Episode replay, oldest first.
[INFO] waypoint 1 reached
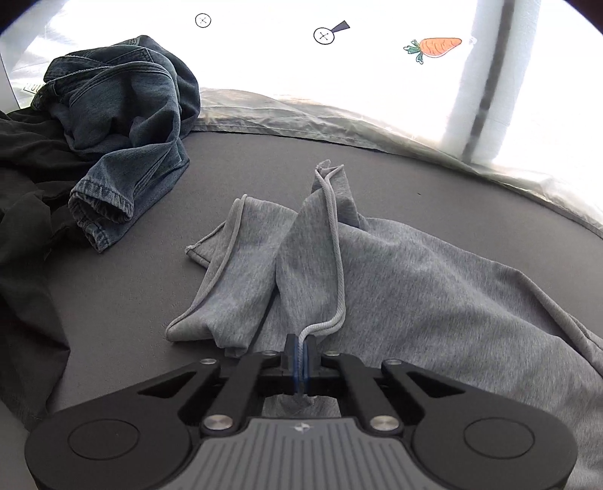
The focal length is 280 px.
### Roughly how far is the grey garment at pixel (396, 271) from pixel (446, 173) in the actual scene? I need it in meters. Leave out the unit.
0.253

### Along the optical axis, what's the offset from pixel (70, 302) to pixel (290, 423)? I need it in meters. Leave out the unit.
-0.160

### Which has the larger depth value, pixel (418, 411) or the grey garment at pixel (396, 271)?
grey garment at pixel (396, 271)

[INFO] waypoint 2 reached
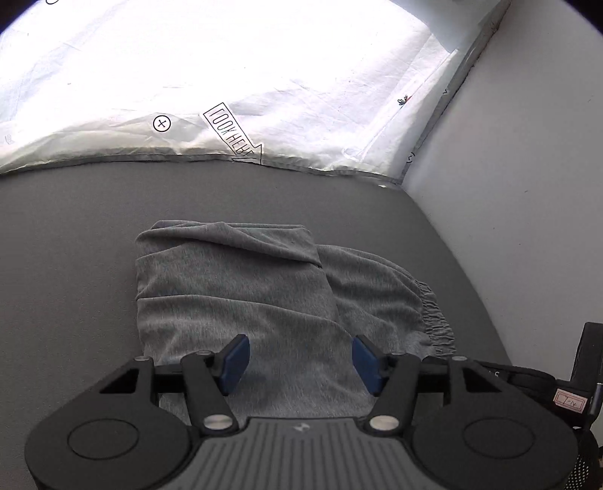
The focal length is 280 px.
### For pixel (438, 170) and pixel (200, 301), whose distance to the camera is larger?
pixel (438, 170)

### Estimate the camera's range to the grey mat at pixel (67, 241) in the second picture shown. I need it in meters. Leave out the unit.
0.220

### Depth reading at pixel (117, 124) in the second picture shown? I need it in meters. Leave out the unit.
0.318

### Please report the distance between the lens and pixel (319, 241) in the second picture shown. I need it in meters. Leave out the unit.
0.362

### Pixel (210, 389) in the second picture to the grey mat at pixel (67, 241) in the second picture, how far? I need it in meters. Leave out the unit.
0.271

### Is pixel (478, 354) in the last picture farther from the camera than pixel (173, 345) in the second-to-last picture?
Yes

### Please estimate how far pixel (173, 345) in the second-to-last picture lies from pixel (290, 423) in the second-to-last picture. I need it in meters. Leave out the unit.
0.174

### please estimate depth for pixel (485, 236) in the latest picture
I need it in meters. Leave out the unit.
0.438

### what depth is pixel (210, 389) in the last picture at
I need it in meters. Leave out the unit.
0.075

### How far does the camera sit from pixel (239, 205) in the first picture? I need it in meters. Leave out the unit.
0.253

